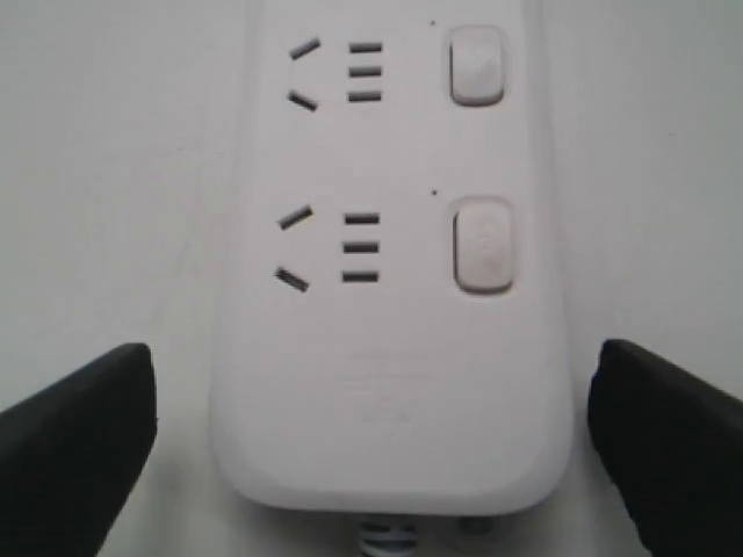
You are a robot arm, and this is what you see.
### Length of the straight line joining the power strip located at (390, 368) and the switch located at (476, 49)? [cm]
7.4cm

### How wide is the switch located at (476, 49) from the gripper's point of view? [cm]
1.2cm

